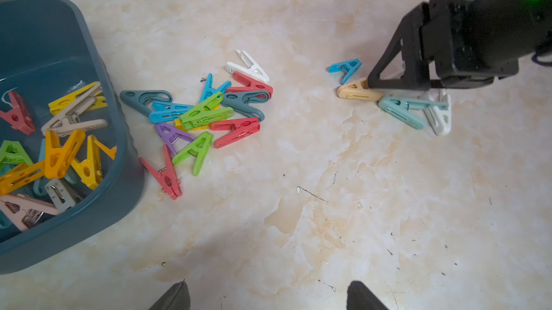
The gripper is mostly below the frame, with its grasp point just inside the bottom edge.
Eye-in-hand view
How far are the pincers' tips from the small blue clothespin at (x=347, y=66)? No need to be exact.
I'd put it at 294 millimetres.
How do I reposition the tool tip sideways and up or down so it's aimed at the white clothespin at (x=255, y=71)? No need to be exact.
11 millimetres left and 80 millimetres up should do it.
To get the dark teal storage box at (x=27, y=48) straight ahead of the gripper, up or down in its camera view?
Looks like up.
The dark teal storage box at (x=27, y=48): left or right of the hand?
I'd say left.
